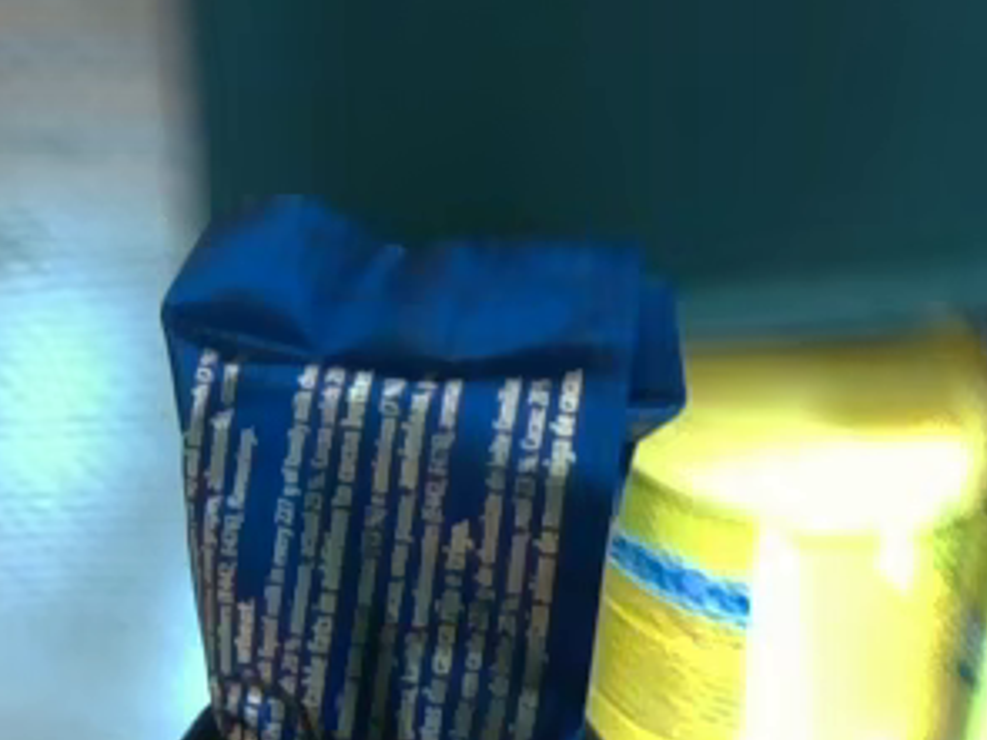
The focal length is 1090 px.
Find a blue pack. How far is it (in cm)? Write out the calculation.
Position in the image: (426, 390)
Edge pixels: (189, 514), (593, 621)
Apparent size = sqrt((593 - 189)^2 + (621 - 514)^2) = 418 px
Real size ≈ 2.8 cm
Depth = focal length * real size / apparent size = 1090 * 2.8 / 418 = 7.3 cm
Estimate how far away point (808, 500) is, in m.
0.138
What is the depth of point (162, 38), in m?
0.182
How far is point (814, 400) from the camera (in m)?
0.137
